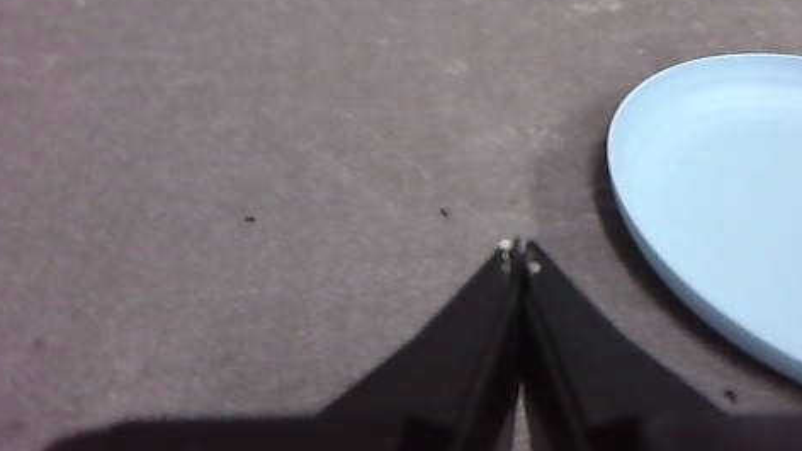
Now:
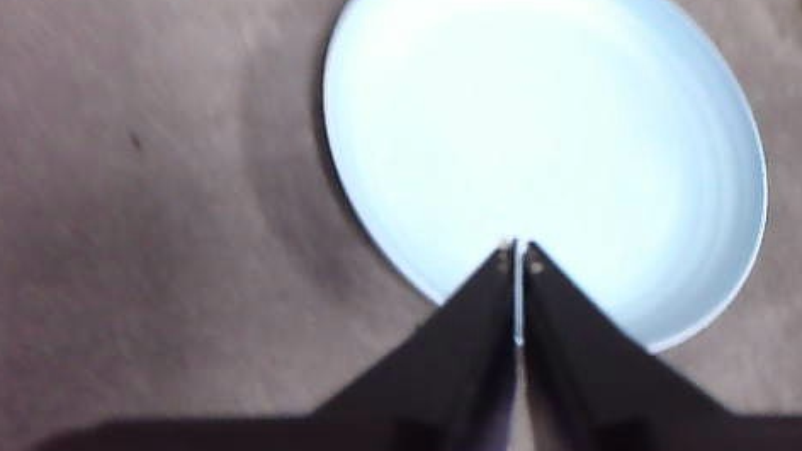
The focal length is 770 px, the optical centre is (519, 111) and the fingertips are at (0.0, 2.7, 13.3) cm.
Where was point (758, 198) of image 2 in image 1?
out of view
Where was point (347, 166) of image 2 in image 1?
[636, 228]
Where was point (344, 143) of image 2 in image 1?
[631, 212]
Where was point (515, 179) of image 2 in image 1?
out of view
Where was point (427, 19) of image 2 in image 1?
[695, 126]
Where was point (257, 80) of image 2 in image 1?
[545, 174]
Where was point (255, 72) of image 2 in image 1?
[543, 168]
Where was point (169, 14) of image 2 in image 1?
[470, 129]
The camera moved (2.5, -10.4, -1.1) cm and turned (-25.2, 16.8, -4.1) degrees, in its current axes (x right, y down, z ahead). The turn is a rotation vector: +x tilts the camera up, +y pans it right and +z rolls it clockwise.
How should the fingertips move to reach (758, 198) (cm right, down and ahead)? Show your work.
In image 1: out of view, so can't triangulate
Depth ≈ 35.6 cm
Right of the camera = (x − centre x) × depth / focal length = (758 − 519) × 35.6 / 770 = 11.0 cm
Down from the camera = (y − centre y) × depth / focal length = (198 − 111) × 35.6 / 770 = 4.0 cm
From the fingertips = (right, down, depth) − fingertips = (11.0, 4.0, 35.6) − (0.0, 2.7, 13.3) = (11.0, 1.3, 22.3) cm
Between the fingers? no
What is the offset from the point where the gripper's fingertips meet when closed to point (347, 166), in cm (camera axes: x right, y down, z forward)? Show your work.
In image 1: (636, 228)
Lens distortion: small
Without the rotation = (636, 228) rotated by (25.2, -16.8, 4.1) degrees = (409, -120)
Shift in y = -120 − 166 = -286 px
Pixels from centre = -120 − 111 = -231 px
Depth = (focal length × move down − pixels from centre × move ahead) / shift = (770 × (-10.4) − (-231) × (-1.1)) / (-286) = (-8008 − 254.1) / (-286) = -8262.1 / (-286) = 28.9 cm
Right of the camera = (x − centre x) × depth / focal length = (347 − 519) × 28.9 / 770 = -6.5 cm
Down from the camera = (y − centre y) × depth / focal length = (166 − 111) × 28.9 / 770 = 2.1 cm
From the fingertips = (right, down, depth) − fingertips = (-6.5, 2.1, 28.9) − (0.0, 2.7, 13.3) = (-6.5, -0.6, 15.6) cm
Between the fingers? no
